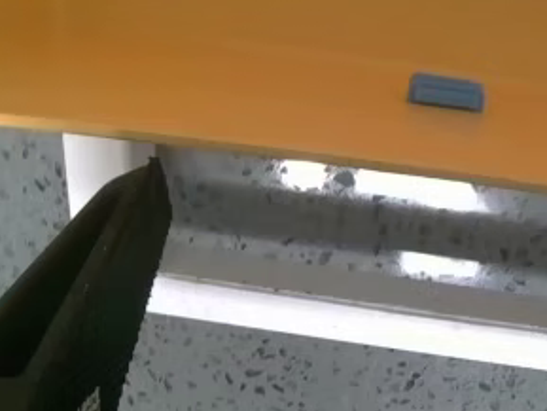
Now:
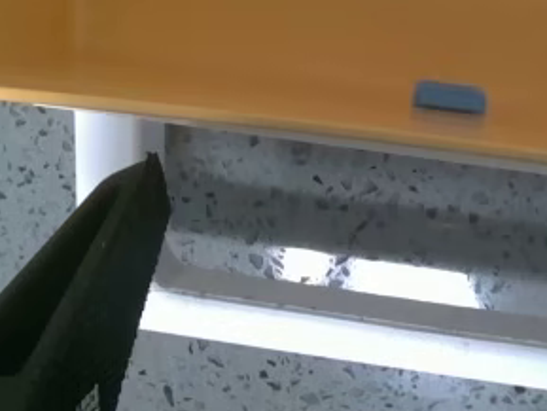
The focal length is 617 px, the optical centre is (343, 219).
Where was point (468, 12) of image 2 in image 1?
out of view
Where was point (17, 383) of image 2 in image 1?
on the gripper
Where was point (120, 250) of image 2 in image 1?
on the gripper
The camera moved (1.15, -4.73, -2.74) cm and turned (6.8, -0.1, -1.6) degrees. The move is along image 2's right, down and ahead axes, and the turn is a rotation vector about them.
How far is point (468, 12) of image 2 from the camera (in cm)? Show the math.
In image 1: out of view, so can't triangulate
Depth ~ 14.4 cm
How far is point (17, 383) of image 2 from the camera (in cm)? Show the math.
In image 1: it moves with the camera, so can't triangulate
Depth ~ 7.3 cm
